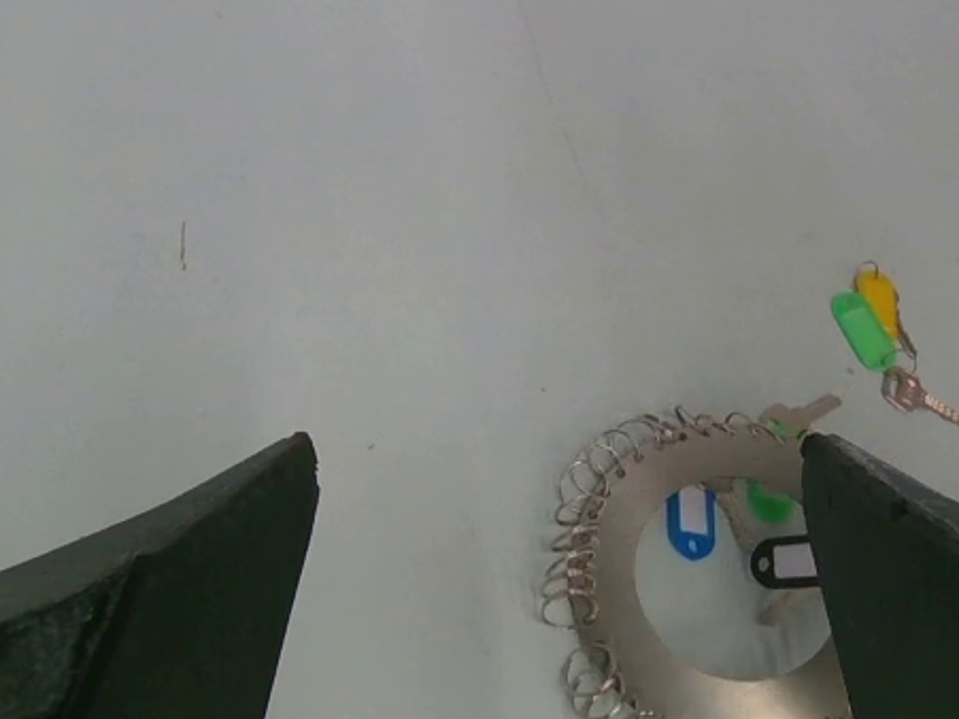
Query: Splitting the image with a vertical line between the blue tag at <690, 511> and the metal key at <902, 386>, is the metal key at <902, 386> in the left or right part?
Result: right
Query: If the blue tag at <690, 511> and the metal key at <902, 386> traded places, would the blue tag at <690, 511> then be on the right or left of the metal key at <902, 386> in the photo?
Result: right
